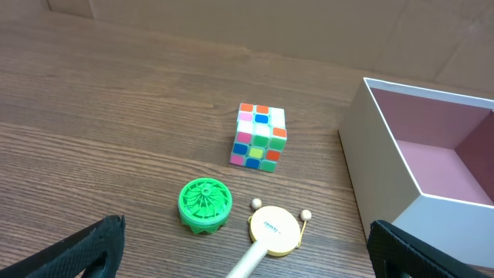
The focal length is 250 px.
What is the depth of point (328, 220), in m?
0.27
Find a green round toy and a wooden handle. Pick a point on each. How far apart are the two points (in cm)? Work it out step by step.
Green round toy: pixel (204, 205), depth ≈ 23.9 cm
Wooden handle: pixel (248, 260), depth ≈ 21.4 cm
Gap in the image plane ≈ 5.9 cm
Depth gap = 23.9 - 21.4 = 2.5 cm
Straight-line distance = √(gap in the image plane² + depth gap²) = √(5.9² + 2.5²) = 6.4 cm
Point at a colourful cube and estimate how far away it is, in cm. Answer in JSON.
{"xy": [259, 137], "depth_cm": 27.5}
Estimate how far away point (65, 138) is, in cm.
30.5
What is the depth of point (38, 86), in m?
0.37
